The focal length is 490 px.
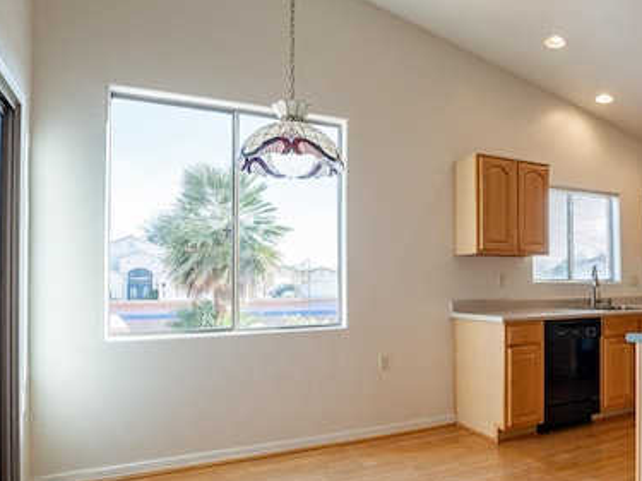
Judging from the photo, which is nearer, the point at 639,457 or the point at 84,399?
the point at 639,457

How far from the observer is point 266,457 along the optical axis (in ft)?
11.2

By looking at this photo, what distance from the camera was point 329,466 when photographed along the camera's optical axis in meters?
3.21

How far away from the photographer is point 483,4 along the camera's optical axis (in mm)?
3643

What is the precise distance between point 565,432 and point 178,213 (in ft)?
11.2

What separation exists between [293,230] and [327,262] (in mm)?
361

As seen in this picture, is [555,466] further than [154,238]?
No

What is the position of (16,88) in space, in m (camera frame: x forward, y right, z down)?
(2.77, -1.46, -0.73)

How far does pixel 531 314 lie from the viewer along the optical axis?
373cm

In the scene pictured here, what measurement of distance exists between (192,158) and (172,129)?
0.74ft

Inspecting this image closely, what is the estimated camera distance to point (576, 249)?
15.4 feet

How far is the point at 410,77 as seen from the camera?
412cm

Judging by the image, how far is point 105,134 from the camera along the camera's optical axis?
3336 mm

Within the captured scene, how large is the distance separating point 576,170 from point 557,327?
73.0 inches

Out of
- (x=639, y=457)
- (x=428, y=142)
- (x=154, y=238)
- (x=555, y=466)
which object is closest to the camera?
(x=639, y=457)

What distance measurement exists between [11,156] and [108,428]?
1641 millimetres

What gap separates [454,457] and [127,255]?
8.44 feet

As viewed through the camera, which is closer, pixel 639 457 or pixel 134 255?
pixel 639 457

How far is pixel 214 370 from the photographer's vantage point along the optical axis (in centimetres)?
342

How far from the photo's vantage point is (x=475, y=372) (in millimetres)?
3779

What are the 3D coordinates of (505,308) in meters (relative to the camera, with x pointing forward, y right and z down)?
(4.23, 1.70, 0.63)

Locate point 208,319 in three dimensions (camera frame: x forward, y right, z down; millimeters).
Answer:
(3551, -755, 561)

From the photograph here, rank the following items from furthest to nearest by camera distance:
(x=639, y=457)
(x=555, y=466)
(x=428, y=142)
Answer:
(x=428, y=142) > (x=555, y=466) > (x=639, y=457)
